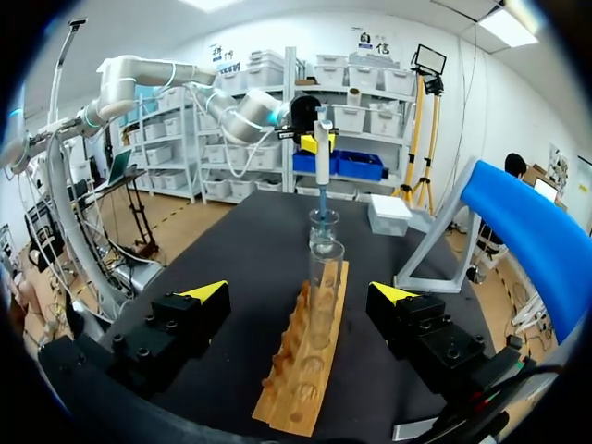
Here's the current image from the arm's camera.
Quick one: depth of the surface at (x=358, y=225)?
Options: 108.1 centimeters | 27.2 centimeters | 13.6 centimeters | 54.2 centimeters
54.2 centimeters
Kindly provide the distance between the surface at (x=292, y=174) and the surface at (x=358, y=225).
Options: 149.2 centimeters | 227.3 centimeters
149.2 centimeters
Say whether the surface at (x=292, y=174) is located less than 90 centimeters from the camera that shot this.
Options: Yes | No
No
